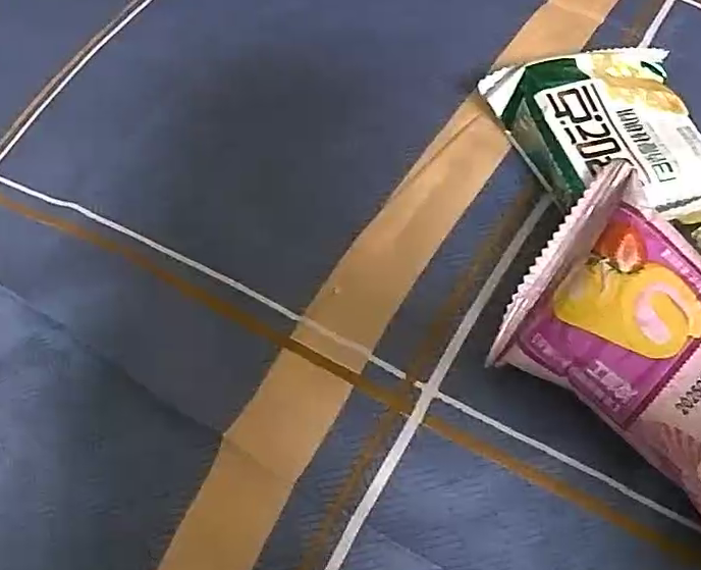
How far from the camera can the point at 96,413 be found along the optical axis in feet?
0.60

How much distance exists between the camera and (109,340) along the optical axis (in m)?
0.20

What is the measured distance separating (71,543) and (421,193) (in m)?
0.15

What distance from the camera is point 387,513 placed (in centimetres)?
15.3

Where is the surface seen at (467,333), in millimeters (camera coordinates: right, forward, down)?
(33, 173, 14)

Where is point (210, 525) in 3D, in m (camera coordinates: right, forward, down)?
(-0.040, 0.160, 0.063)

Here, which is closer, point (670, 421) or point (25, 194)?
point (670, 421)

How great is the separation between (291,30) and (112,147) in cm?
8.6

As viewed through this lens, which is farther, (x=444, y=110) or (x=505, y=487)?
(x=444, y=110)

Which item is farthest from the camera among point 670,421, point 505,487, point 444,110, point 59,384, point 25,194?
point 25,194

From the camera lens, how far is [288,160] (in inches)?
8.48

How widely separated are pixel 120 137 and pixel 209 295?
94 mm

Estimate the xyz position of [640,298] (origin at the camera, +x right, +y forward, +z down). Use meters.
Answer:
(0.065, 0.131, 0.001)

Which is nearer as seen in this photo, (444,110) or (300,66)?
(444,110)

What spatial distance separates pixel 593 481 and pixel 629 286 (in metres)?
0.05

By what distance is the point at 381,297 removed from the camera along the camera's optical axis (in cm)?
18.3

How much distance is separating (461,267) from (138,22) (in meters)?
0.21

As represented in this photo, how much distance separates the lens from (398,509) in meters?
0.15

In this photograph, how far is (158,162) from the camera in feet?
0.75

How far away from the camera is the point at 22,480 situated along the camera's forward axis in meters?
0.18

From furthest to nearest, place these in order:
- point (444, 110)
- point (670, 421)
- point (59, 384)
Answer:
point (444, 110) > point (59, 384) > point (670, 421)

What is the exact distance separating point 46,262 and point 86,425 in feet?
0.23

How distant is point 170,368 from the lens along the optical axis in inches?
7.29
